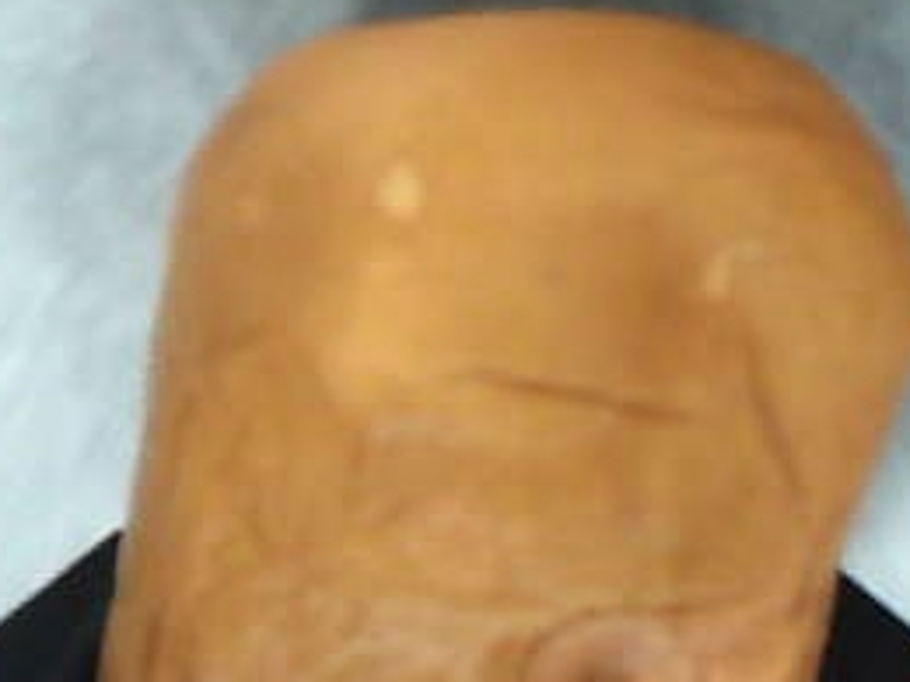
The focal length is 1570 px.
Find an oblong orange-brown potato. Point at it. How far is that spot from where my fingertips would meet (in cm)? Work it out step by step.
Where the fingertips would meet: pixel (440, 580), depth ~ 12.3 cm
Oblong orange-brown potato: pixel (544, 320), depth ~ 8.7 cm
Ahead = object depth - fingertip depth = 8.7 - 12.3 = -3.6 cm
Right of the fingertips ~ 0.5 cm
Down from the fingertips ~ -2.3 cm
Straight-line distance = sqrt(ahead**2 + right**2 + down**2) = sqrt((-3.6)**2 + 0.5**2 + (-2.3)**2) = 4.3 cm
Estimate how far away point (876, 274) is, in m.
0.093
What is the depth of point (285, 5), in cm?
13.0
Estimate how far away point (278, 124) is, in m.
0.095
